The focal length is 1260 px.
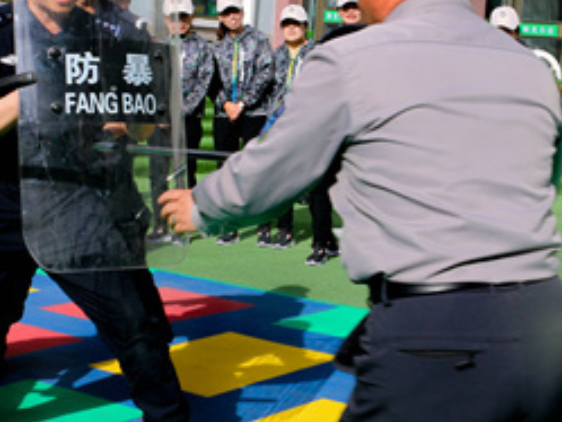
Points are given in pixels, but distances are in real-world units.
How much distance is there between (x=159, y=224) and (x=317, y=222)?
566cm

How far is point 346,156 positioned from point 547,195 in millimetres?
421

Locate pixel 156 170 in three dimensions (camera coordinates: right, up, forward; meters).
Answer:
(-0.41, 0.13, 4.15)

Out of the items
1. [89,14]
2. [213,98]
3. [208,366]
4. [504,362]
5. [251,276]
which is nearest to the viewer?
[504,362]

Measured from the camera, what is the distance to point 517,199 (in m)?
2.50

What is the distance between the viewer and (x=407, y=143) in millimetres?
2461

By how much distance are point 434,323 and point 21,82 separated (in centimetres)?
185

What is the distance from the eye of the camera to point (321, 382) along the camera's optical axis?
619cm

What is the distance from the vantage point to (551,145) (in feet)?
8.55

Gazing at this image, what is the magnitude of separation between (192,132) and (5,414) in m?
5.41

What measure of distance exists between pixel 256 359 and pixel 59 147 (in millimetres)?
2866

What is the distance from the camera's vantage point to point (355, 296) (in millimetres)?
8528

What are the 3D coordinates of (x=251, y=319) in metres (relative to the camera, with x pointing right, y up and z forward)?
(-0.18, -0.65, 7.57)

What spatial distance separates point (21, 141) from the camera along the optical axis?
3.91 metres

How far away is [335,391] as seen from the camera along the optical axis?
6.01 meters

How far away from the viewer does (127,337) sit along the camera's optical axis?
4.33 metres

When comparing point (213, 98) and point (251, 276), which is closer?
point (251, 276)

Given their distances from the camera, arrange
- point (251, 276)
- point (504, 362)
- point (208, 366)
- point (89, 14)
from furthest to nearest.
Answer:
point (251, 276) > point (208, 366) > point (89, 14) > point (504, 362)

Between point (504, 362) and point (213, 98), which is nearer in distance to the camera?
point (504, 362)

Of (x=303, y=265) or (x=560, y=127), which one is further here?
(x=303, y=265)

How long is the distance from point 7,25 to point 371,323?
7.88 feet

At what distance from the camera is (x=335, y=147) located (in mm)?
2538

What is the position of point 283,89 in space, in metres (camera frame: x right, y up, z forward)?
(0.02, 1.02, 10.52)
